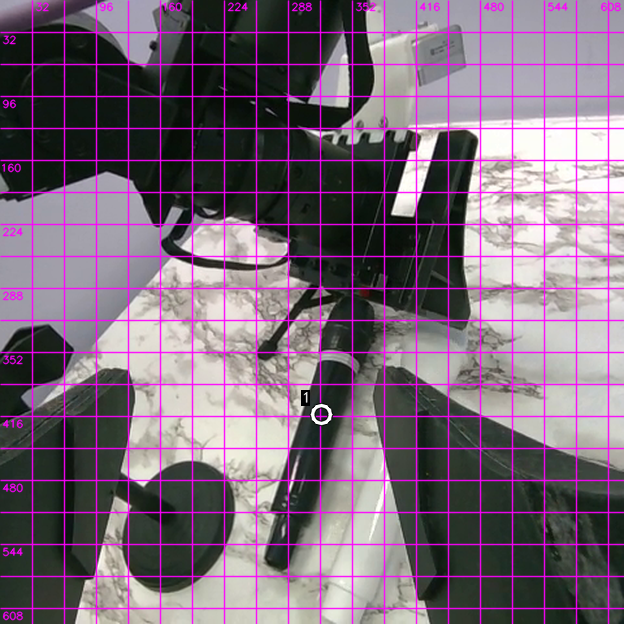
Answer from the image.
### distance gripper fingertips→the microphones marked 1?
0.273 m

